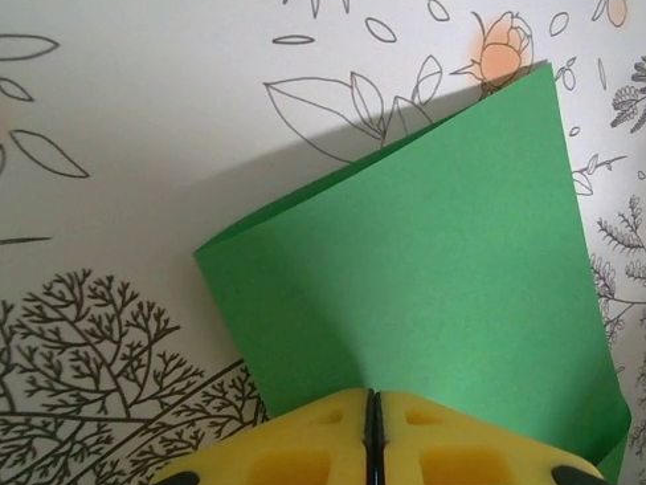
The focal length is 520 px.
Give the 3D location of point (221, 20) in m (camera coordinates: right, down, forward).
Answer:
(-0.016, -0.036, 0.083)

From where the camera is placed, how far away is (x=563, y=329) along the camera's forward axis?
13.4 cm

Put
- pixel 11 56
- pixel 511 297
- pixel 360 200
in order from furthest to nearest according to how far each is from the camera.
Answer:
1. pixel 511 297
2. pixel 360 200
3. pixel 11 56

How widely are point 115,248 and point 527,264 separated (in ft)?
0.300

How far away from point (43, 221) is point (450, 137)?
0.245 ft

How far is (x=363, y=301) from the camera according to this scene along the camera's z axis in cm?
9.7

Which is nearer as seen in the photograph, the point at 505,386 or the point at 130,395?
the point at 130,395

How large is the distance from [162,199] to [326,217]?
0.089 ft

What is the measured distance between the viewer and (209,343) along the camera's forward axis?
0.090 m

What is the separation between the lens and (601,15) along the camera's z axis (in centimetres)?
12.9

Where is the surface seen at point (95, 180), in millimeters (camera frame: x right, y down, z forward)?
(-33, -9, 78)

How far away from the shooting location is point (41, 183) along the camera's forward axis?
75 mm

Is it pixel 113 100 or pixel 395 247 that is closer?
pixel 113 100

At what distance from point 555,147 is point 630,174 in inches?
1.55

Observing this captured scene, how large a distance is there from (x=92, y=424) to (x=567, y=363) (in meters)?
0.116

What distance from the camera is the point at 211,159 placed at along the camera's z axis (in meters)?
0.086

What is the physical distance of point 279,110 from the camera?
3.56 inches

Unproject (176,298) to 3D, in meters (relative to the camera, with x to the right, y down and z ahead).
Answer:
(-0.024, 0.009, 0.086)

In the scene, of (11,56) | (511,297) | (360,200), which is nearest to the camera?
(11,56)

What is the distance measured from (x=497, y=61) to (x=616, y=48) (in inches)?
1.89

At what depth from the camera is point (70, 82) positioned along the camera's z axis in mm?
75

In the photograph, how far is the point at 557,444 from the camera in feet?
0.461

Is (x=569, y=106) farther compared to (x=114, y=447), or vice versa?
(x=569, y=106)
